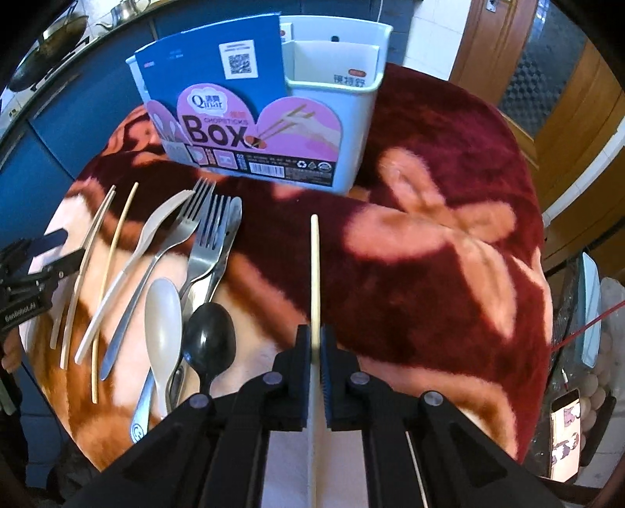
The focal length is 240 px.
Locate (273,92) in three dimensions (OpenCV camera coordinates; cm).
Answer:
(-2.1, -9.5, 10.0)

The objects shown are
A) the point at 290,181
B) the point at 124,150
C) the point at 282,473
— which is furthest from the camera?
the point at 124,150

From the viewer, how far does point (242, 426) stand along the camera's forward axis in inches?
2.10

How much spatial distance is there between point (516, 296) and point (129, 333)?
0.903 ft

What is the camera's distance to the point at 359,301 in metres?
0.132

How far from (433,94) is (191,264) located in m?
0.349

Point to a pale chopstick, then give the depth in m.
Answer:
[315, 274], 0.126 m

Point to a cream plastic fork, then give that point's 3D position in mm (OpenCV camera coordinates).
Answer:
(149, 228), at (-119, -31, 143)

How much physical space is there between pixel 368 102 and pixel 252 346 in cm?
14.8

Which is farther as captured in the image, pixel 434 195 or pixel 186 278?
pixel 434 195

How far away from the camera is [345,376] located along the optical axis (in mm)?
80

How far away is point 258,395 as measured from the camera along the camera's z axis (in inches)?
2.64

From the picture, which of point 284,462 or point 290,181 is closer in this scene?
point 284,462

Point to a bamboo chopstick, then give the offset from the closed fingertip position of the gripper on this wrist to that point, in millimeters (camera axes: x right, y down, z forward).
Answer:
[106, 269], offset (-168, -38, 11)

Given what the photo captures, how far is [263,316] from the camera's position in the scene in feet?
0.425

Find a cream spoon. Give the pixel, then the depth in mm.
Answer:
(162,313), 115 mm

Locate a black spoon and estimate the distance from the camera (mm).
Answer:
[209,340], 109 mm

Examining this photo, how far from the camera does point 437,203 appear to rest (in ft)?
0.580

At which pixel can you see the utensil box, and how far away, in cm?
(344, 113), 10.9 cm

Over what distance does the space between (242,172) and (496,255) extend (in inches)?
8.00

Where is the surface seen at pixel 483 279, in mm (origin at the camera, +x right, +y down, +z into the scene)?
(116, 6, 133)

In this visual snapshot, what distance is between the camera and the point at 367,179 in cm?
18.8

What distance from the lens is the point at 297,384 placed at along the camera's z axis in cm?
7.8
